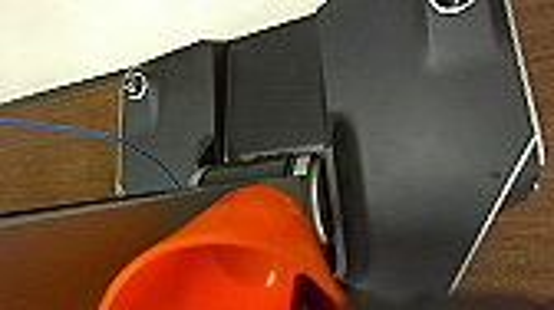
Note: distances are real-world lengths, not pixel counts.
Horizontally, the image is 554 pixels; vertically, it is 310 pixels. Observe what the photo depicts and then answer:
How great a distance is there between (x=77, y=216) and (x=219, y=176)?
265 millimetres

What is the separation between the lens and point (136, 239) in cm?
13.8

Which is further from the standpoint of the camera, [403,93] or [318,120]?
[318,120]

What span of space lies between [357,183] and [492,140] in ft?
0.52

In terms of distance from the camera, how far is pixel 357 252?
0.37 m

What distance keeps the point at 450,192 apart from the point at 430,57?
0.568ft

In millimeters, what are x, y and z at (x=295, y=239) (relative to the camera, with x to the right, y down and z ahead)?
(8, 34, 122)

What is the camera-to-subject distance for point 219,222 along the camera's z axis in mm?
121

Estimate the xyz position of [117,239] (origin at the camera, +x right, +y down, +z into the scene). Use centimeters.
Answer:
(-6.9, 3.7, 12.9)

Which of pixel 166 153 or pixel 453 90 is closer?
pixel 453 90

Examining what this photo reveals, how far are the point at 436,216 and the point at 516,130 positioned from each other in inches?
5.05

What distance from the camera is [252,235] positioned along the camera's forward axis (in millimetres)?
112

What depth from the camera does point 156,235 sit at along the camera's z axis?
14.8 centimetres

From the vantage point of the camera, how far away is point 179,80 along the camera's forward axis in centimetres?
54.7

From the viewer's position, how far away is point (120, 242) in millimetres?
130

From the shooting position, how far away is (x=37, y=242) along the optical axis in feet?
0.34

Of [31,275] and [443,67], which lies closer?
[31,275]

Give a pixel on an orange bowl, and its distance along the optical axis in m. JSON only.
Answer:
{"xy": [219, 255], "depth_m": 0.188}
